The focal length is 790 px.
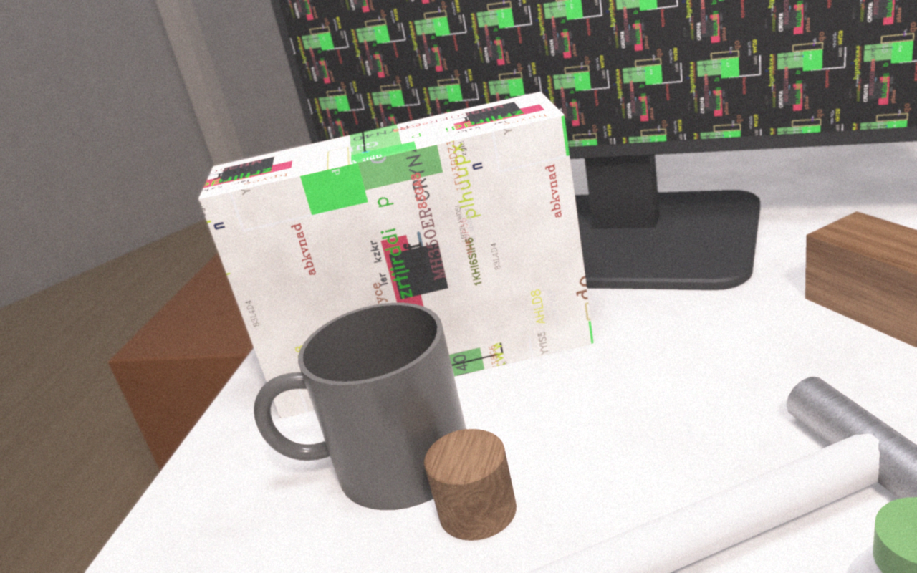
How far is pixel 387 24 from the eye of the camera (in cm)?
66.5

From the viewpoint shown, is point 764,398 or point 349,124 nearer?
point 764,398

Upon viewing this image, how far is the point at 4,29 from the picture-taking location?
2918mm

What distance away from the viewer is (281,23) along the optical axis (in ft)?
2.30

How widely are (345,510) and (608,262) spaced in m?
0.30

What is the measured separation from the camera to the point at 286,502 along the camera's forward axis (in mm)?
476

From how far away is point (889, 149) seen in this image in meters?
0.76

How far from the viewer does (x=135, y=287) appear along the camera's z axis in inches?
120.44

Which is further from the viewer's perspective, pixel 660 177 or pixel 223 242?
pixel 660 177

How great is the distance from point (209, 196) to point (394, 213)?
112mm

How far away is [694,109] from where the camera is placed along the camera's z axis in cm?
61.0

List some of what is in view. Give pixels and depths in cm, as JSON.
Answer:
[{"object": "monitor", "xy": [624, 99], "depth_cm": 62.5}, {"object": "box", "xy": [410, 236], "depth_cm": 50.6}]

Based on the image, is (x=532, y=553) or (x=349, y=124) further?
(x=349, y=124)

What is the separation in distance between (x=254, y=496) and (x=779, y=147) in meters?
0.45

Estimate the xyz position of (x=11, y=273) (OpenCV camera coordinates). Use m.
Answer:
(-1.776, -0.050, 3.134)

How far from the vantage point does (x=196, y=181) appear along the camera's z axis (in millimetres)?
3538

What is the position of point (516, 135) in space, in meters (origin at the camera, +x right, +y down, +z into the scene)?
(0.036, -0.093, 0.485)

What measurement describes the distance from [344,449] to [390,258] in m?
0.13
